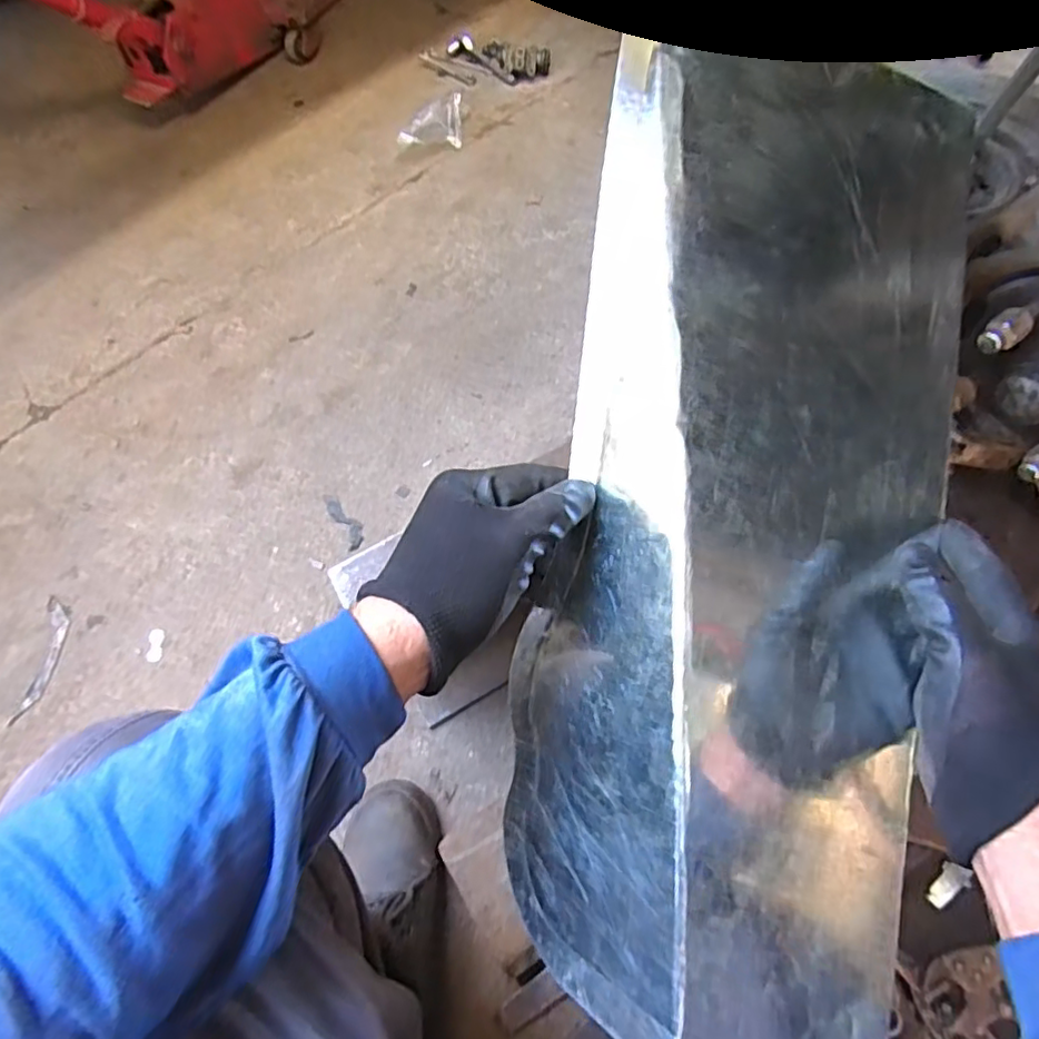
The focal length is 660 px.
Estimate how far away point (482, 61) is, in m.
1.42
